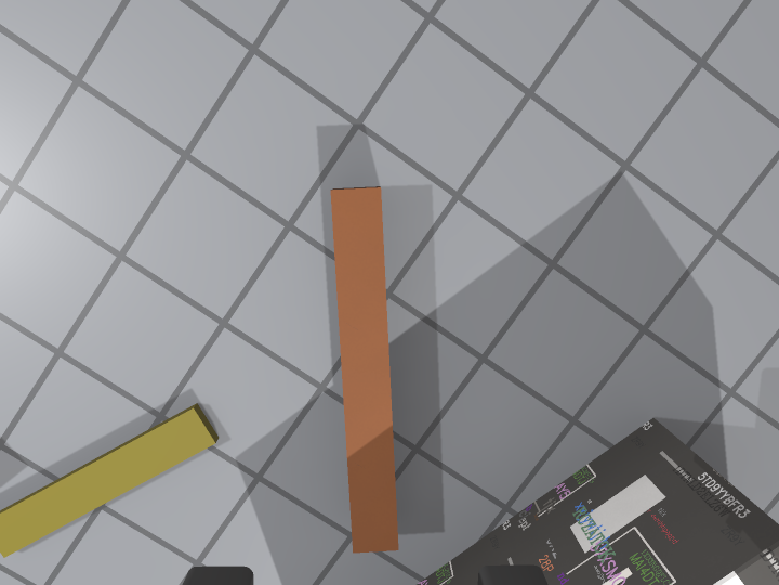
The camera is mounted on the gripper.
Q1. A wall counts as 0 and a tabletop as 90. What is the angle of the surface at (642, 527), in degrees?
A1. around 0°

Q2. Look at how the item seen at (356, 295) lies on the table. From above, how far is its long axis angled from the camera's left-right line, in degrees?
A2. around 87°

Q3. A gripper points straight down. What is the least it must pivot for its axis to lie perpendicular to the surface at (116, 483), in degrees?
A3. around 0°

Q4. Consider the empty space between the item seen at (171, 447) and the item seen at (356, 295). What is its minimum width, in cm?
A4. around 5 centimetres

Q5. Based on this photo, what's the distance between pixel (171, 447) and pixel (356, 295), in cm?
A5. around 9 centimetres

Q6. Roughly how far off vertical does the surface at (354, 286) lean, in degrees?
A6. around 90°

